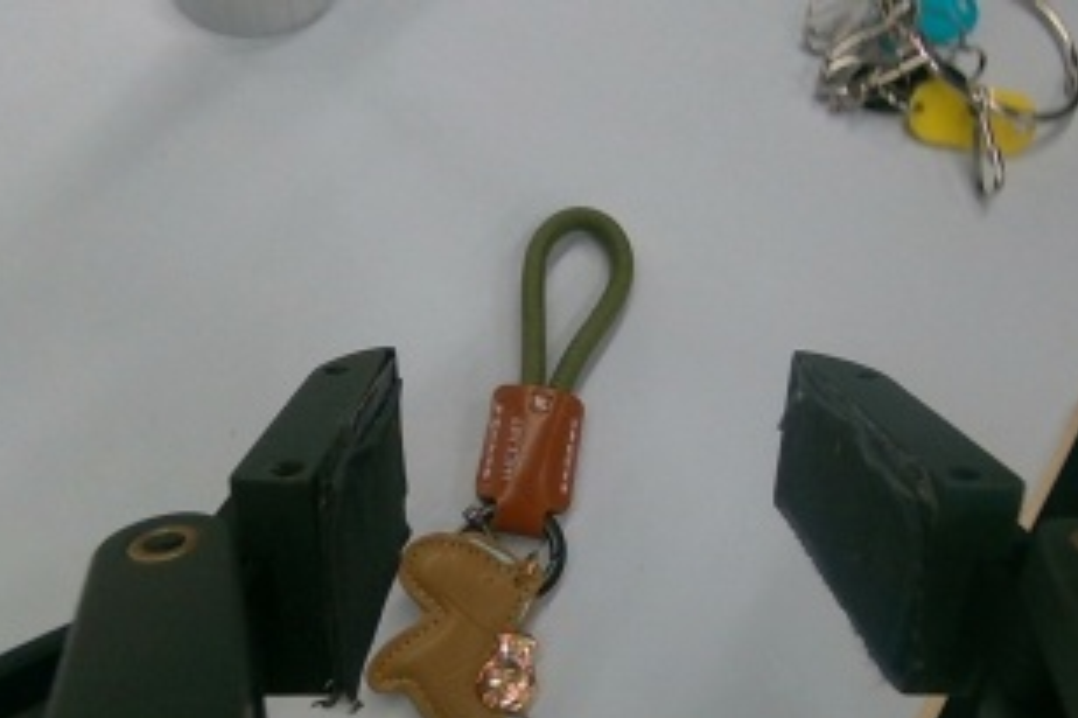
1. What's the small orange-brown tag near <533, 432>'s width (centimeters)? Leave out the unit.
2.3
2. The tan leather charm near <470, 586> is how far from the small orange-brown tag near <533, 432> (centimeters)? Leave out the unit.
4.4
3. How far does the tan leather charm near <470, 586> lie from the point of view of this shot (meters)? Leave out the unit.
0.184
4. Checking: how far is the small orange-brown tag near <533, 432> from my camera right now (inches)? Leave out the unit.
8.0
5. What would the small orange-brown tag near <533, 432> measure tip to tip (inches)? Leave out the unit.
1.5
